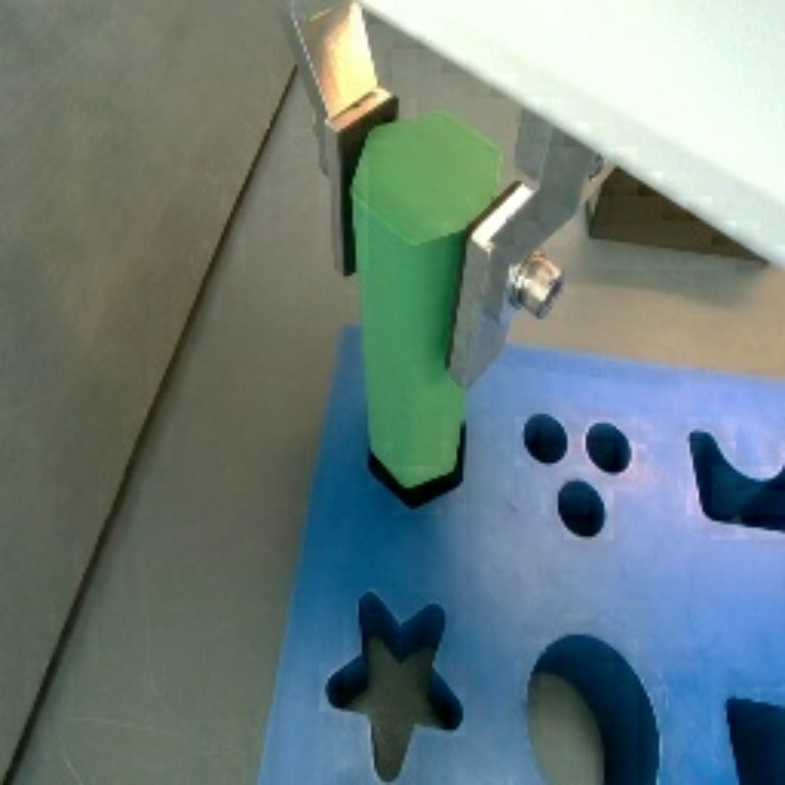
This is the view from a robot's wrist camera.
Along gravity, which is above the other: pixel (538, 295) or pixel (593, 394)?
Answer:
Pixel (538, 295) is higher.
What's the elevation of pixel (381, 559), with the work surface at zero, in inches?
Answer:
Its height is 1.9 inches.
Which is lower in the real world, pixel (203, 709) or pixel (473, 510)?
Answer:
Pixel (203, 709) is lower.
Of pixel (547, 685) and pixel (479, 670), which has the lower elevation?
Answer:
It's pixel (547, 685).
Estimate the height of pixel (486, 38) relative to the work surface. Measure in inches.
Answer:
It's 7.5 inches up.
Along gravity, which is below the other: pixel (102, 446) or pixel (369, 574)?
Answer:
It's pixel (102, 446).
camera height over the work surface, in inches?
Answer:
The camera is at 9.0 inches.
